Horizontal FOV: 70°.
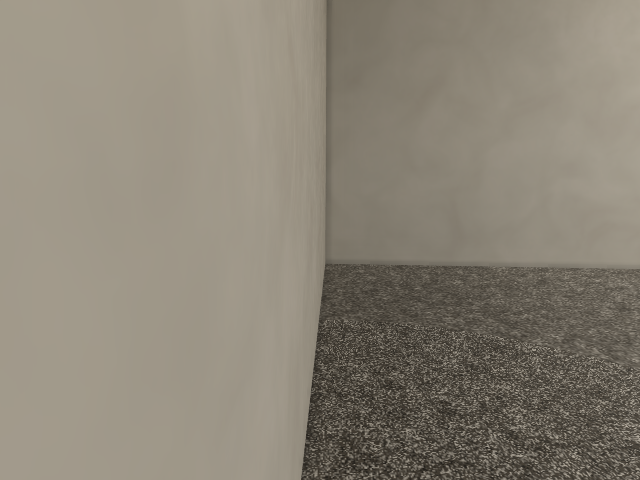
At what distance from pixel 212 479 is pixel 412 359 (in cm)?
164.3

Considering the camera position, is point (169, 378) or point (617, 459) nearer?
point (169, 378)

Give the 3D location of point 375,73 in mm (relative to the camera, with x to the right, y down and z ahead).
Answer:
(339, -1017, 2771)

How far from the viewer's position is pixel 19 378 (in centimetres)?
14.5

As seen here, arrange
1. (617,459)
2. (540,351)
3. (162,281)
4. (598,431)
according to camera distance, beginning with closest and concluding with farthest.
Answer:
(162,281), (617,459), (598,431), (540,351)

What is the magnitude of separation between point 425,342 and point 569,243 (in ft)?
5.15

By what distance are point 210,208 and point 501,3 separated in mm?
2886

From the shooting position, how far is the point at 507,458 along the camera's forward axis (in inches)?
53.77

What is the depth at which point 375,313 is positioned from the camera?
7.705ft

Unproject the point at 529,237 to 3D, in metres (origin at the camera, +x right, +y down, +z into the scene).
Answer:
(1.386, -0.017, 3.002)

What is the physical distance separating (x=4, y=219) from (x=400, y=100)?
2866 mm

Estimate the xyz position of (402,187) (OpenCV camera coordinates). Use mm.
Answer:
(537, -342, 2952)

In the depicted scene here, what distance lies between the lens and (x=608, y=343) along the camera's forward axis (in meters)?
2.05

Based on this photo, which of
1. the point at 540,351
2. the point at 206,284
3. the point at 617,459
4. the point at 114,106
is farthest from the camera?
the point at 540,351

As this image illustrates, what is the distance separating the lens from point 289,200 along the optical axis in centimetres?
89.7

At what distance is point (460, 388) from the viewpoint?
1712mm

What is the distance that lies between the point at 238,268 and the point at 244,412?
164 millimetres

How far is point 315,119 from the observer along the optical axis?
1.74 m

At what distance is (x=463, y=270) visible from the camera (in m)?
2.99

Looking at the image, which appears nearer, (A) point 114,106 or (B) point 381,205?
(A) point 114,106

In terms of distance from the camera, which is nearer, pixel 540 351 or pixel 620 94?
pixel 540 351

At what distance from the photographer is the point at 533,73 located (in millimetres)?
2729

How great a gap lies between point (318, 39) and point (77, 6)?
1.84 m
